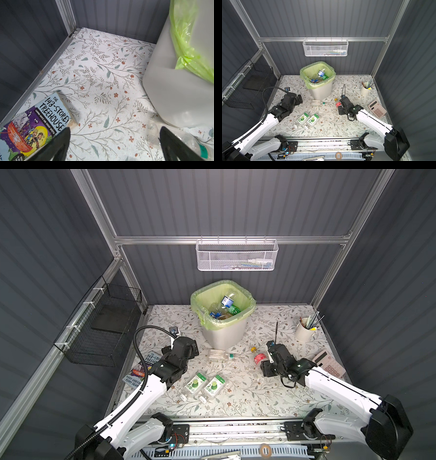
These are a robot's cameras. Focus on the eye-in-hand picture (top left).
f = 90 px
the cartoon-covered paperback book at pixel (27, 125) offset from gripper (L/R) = left by 9 inches
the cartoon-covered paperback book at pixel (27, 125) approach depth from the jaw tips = 4 inches
